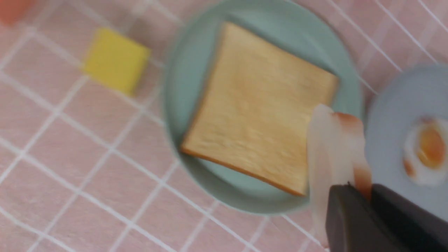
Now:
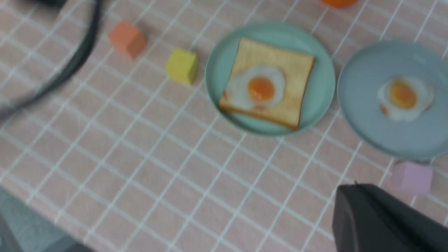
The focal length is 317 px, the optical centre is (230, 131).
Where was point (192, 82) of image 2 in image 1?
[134, 95]
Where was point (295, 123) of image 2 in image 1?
[301, 191]
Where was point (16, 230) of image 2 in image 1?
out of view
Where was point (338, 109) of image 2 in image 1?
hidden
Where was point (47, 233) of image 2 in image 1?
out of view
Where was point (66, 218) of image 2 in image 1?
out of view
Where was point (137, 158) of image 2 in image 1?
[23, 238]
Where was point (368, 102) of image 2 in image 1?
[388, 153]
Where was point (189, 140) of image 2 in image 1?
[124, 205]
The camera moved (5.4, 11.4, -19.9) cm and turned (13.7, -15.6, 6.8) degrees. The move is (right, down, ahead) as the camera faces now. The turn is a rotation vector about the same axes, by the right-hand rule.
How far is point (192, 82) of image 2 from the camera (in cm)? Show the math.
Match in image 1: (134, 95)
Lens distortion: small
Corrected for the turn = (134, 95) rotated by (-13.7, 15.6, -6.8) degrees = (224, 178)
Shift in y = 178 - 82 = 96 px
Pixels from centre = 178 - 131 = 47 px
Depth = (focal length * move down - pixels from centre * move ahead) / shift = (317 * 11.4 - 47 * (-19.9)) / 96 = (3613.8 - (-935.3)) / 96 = 4549.1 / 96 = 47.4 cm
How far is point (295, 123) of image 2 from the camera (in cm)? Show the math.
Match in image 1: (301, 191)
Lens distortion: small
Corrected for the turn = (301, 191) rotated by (-13.7, 15.6, -6.8) degrees = (424, 271)
Shift in y = 271 - 123 = 148 px
Pixels from centre = 271 - 131 = 140 px
Depth = (focal length * move down - pixels from centre * move ahead) / shift = (317 * 11.4 - 140 * (-19.9)) / 148 = (3613.8 - (-2786)) / 148 = 6399.8 / 148 = 43.2 cm
